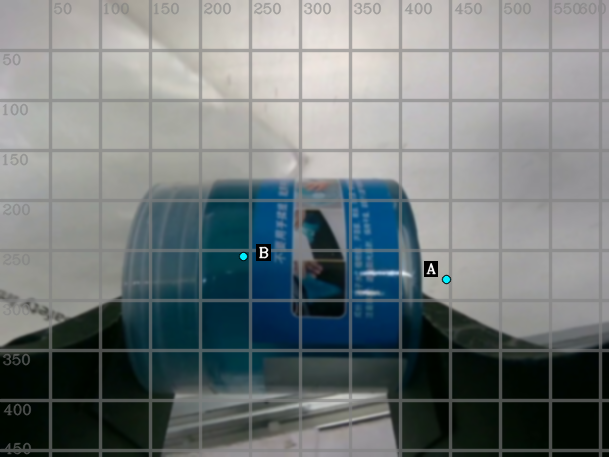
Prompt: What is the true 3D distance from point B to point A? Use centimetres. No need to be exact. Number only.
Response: 23

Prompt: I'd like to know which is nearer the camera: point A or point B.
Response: point B

